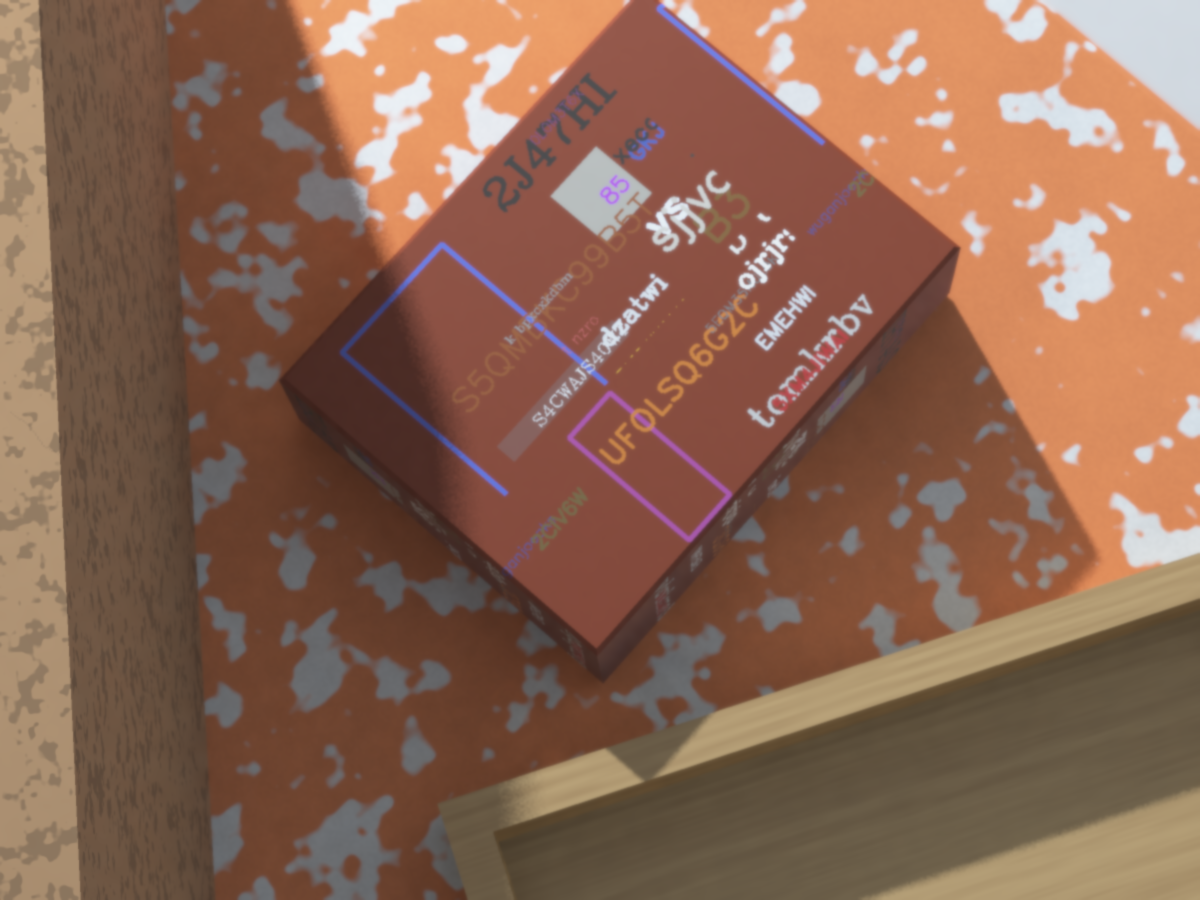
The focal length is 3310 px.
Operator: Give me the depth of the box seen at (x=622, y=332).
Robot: approximately 530 millimeters
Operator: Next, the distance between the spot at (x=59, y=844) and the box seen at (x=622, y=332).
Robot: approximately 147 millimeters
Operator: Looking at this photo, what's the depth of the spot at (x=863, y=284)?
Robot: approximately 530 millimeters
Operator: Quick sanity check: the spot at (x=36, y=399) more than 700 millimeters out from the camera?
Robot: nope
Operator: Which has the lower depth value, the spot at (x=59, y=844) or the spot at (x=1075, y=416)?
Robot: the spot at (x=59, y=844)
